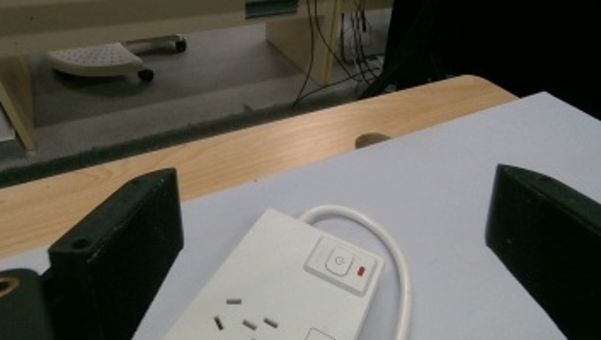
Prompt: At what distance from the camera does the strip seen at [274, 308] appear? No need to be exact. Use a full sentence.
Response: Measured from the camera, the strip seen at [274, 308] is 20 cm away.

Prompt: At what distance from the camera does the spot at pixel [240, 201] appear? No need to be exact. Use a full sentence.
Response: Measured from the camera, the spot at pixel [240, 201] is 29 cm away.

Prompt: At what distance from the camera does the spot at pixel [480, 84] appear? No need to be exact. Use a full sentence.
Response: Measured from the camera, the spot at pixel [480, 84] is 51 cm away.

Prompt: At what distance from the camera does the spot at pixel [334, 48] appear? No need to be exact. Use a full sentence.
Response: Measured from the camera, the spot at pixel [334, 48] is 155 cm away.

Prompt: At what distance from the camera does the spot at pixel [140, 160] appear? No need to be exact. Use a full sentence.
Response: Measured from the camera, the spot at pixel [140, 160] is 34 cm away.

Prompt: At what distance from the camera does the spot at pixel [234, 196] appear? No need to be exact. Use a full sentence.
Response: Measured from the camera, the spot at pixel [234, 196] is 29 cm away.

